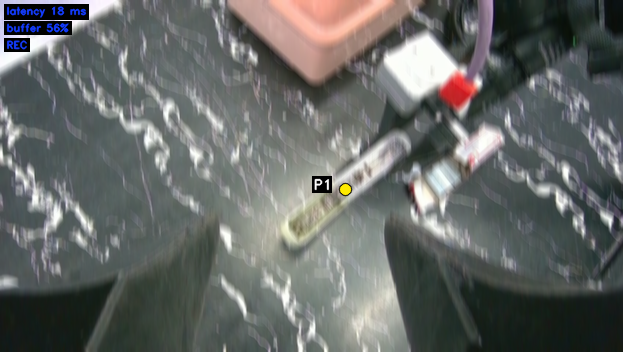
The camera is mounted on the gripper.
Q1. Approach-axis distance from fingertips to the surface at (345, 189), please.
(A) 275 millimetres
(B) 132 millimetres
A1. B

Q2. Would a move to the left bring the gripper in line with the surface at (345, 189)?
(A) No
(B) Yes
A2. A

